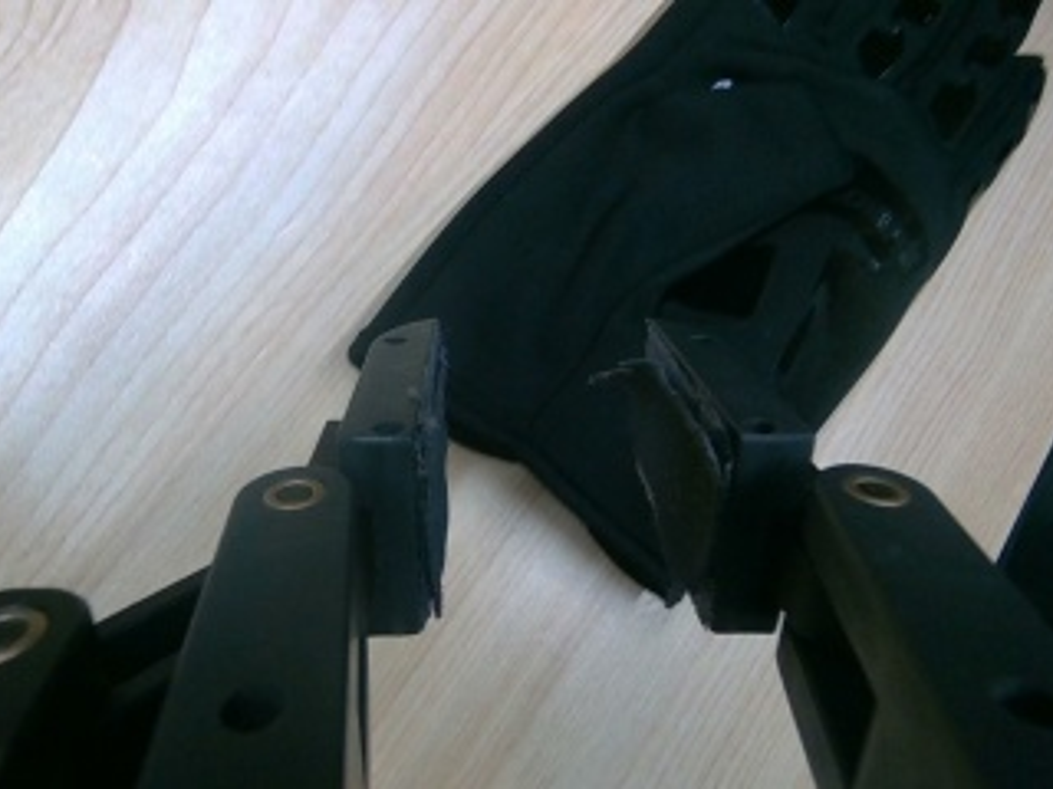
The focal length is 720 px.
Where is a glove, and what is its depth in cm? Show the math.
Position in the image: (732, 198)
Edge pixels: (583, 94), (885, 333)
Apparent size = sqrt((885 - 583)^2 + (333 - 94)^2) = 385 px
Real size ≈ 9.5 cm
Distance = focal length * real size / apparent size = 720 * 9.5 / 385 = 17.8 cm
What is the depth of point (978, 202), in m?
0.205
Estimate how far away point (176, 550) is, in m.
0.149
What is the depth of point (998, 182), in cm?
20.7
